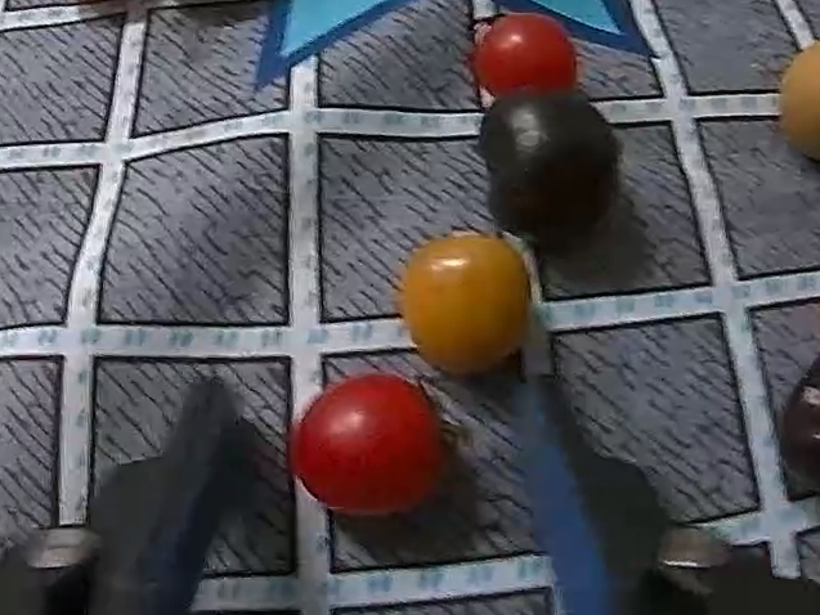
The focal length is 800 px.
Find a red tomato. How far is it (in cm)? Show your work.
Pixel: (370, 443)
Endpoints: (315, 498), (433, 398)
Span in the image = sqrt((433 - 315)^2 + (498 - 398)^2) = 155 px
True span: about 2.2 cm
Distance from the camera = focal length * true span / span in the image = 800 * 2.2 / 155 = 11.4 cm
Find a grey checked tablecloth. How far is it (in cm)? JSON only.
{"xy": [177, 241], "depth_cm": 14.3}
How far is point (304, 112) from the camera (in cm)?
15.7
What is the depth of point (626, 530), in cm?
8.0
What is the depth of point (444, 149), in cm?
15.5
